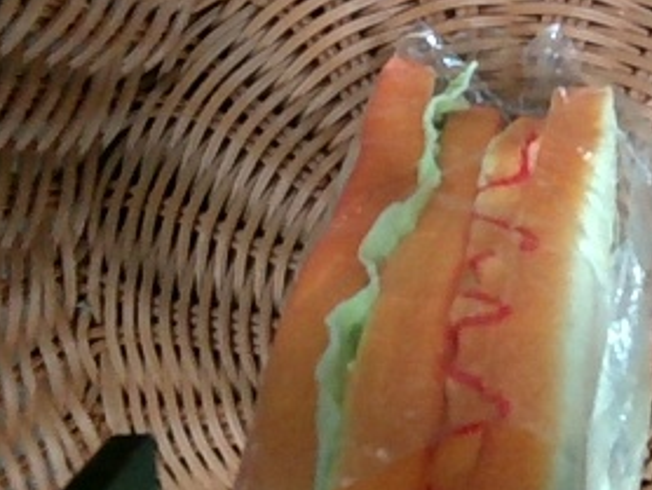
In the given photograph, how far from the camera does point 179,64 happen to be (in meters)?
0.22

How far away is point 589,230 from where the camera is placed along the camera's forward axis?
0.489ft

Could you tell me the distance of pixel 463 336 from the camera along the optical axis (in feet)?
0.43

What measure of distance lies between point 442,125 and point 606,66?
0.171 feet

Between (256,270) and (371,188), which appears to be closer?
(371,188)

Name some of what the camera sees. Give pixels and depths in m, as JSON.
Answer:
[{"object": "sandwich", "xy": [444, 380], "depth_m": 0.124}]

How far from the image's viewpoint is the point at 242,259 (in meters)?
0.23

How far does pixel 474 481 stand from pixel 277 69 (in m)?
0.13

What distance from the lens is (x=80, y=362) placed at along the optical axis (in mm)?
241

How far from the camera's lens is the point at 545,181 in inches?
6.18

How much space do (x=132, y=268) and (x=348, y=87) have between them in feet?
0.23

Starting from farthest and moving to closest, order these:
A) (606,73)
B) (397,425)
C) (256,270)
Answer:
1. (256,270)
2. (606,73)
3. (397,425)

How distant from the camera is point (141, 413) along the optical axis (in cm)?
24.2

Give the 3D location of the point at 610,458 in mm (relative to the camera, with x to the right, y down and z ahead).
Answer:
(48, 36, 149)

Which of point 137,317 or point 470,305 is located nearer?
point 470,305

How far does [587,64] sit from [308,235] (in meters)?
0.08

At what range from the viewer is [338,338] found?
0.448 feet

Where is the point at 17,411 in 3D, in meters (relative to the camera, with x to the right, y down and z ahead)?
(-0.070, 0.038, 0.231)
